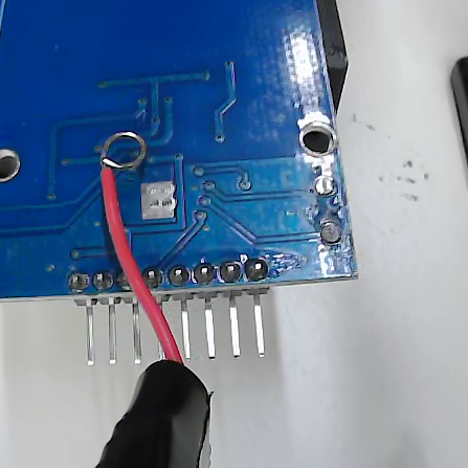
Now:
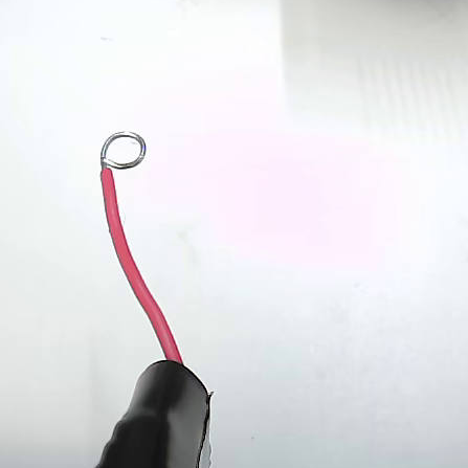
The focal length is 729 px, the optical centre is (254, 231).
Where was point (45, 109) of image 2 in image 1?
out of view
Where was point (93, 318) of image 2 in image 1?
out of view
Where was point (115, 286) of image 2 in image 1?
out of view
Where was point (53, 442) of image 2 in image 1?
out of view
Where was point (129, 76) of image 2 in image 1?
out of view
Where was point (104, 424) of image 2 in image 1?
out of view
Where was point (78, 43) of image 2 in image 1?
out of view
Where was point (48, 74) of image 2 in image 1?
out of view
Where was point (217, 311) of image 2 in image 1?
out of view
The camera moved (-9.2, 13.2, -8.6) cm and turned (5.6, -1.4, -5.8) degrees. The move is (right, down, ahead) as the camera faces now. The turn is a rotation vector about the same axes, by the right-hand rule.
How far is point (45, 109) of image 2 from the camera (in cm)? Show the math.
In image 1: out of view, so can't triangulate
Estimated depth ≈ 27.9 cm
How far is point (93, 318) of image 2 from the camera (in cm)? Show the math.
In image 1: out of view, so can't triangulate
Estimated depth ≈ 24.3 cm
